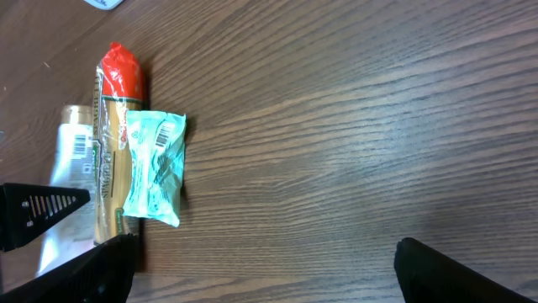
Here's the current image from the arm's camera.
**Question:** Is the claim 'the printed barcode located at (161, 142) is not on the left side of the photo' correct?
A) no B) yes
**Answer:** A)

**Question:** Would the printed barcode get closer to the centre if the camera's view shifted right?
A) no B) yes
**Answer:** A)

